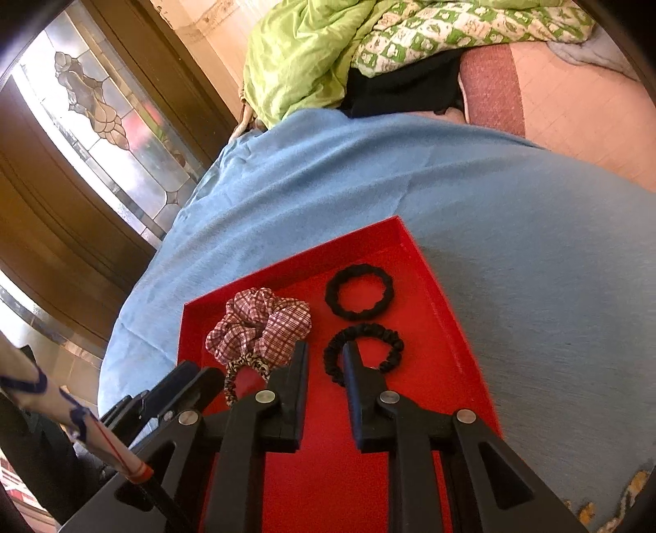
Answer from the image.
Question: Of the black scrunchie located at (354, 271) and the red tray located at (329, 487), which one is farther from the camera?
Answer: It's the black scrunchie.

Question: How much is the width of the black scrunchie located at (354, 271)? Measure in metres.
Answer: It's about 0.058 metres across.

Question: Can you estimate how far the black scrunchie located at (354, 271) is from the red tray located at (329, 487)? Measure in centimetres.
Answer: It comes to 18.0 centimetres.

